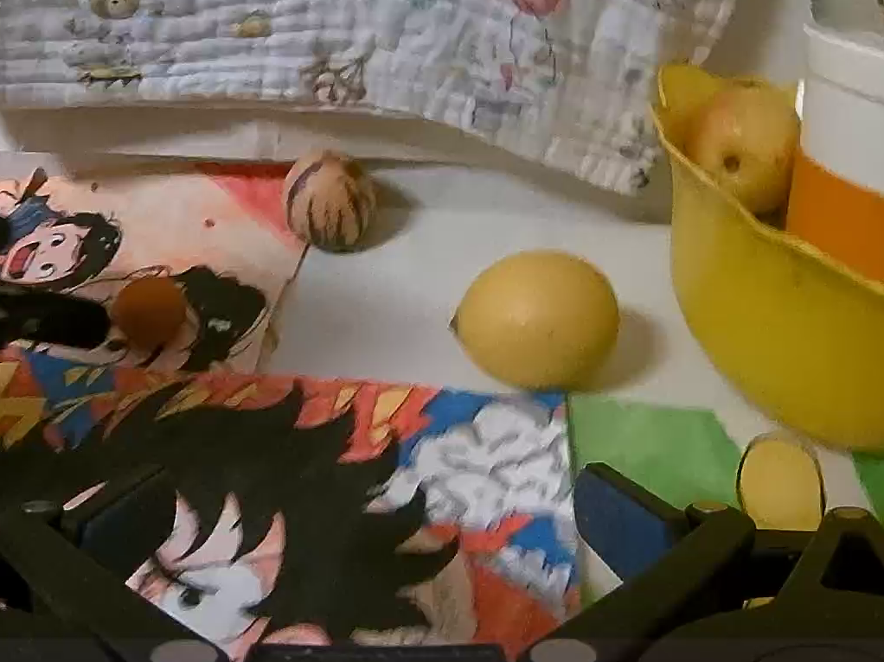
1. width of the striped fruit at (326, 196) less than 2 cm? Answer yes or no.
no
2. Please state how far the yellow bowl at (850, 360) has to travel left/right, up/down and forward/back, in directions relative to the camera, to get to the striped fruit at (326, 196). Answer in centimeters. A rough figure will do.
left by 18, up by 8 and forward by 15
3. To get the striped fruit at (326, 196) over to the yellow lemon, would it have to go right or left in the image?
right
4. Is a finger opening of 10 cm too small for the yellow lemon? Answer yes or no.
no
